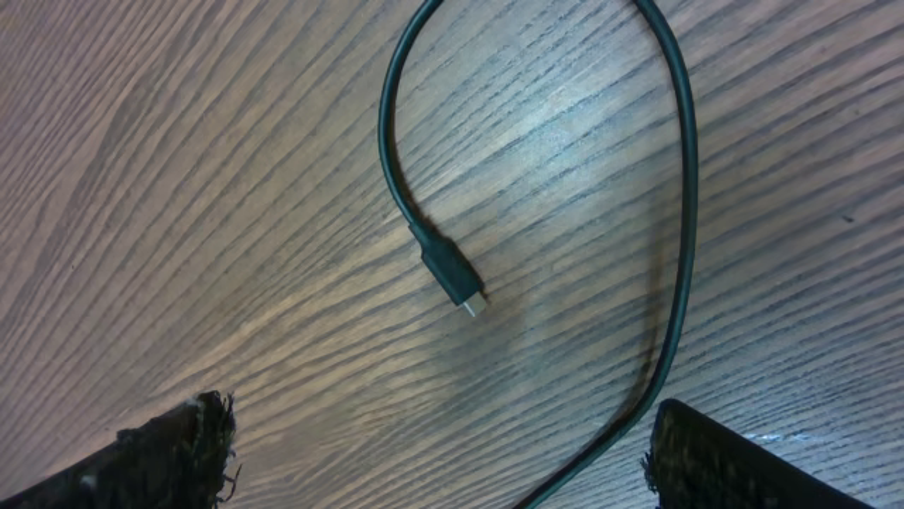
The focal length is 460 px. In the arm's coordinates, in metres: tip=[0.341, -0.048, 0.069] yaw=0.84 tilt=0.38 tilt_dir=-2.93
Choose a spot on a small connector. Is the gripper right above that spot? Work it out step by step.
Small connector: at (456, 276)
Where the gripper would land: (516, 305)
Gap right in the image ≈ -0.022 m
Gap up in the image ≈ 0.010 m
Image right, in the arm's axes = (cos(yaw), sin(yaw)) = (cos(0.84), sin(0.84)) = (0.667, 0.745)
Image up, in the arm's axes = (-sin(yaw), cos(yaw)) = (-0.745, 0.667)
Move = gap right · image right + gap up · image up = -0.022 · (0.667, 0.745) + 0.010 · (-0.745, 0.667) = (-0.022, -0.010) m
Target = tip + move = (0.341, -0.048) + (-0.022, -0.010) = (0.319, -0.058) m
Length of the move = √((-0.022)² + (-0.010)²) = 0.024 m
Lined up (within 0.02 m)? 0.024 ≥ 0.02, so no
